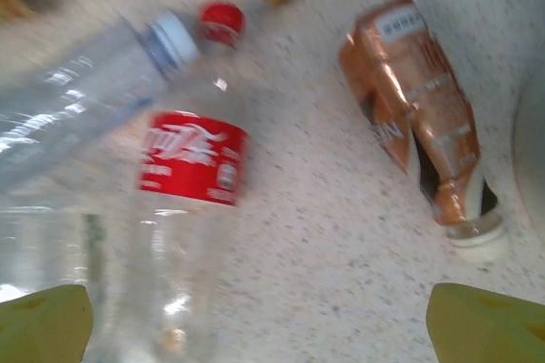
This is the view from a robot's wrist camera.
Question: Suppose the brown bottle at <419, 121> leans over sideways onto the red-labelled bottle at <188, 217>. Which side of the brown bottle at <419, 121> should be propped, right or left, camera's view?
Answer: Left.

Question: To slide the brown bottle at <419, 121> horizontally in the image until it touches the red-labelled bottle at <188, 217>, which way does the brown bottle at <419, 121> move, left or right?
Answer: Left.

